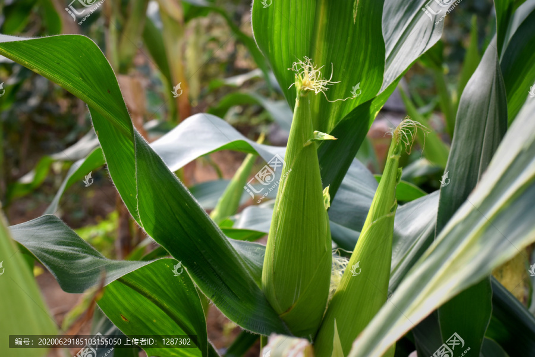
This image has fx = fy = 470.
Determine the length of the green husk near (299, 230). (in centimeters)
~24.0 centimeters.

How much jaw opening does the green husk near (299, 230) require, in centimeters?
~5.6 centimeters.

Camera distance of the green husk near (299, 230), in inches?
~17.0 inches.

